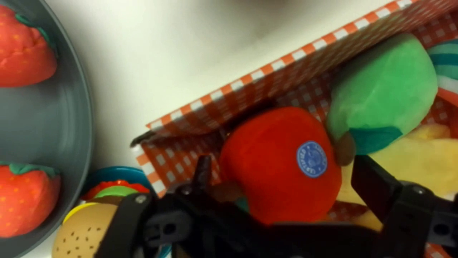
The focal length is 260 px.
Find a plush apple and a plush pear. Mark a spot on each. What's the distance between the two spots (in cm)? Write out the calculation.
Plush apple: at (271, 161), depth ~ 15.9 cm
Plush pear: at (386, 93), depth ~ 16.5 cm
Gap across the image ~ 8.4 cm
Depth gap = 16.5 - 15.9 = 0.6 cm
Distance = sqrt(gap across the image**2 + depth gap**2) = sqrt(8.4**2 + 0.6**2) = 8.4 cm
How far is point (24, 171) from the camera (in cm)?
18.6
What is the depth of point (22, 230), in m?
0.191
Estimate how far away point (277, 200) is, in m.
0.160
